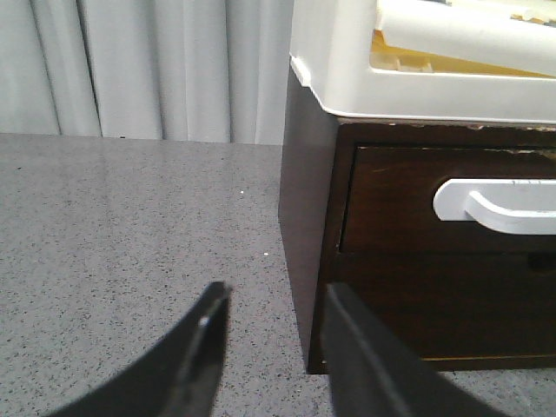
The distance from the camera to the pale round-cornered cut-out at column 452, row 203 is 0.278 m.
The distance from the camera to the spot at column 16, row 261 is 0.447 m.
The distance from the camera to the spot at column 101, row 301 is 0.403 m.
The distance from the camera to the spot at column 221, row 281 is 0.437 m.
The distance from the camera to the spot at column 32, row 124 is 0.749 m.
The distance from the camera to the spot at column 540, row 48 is 0.252 m.
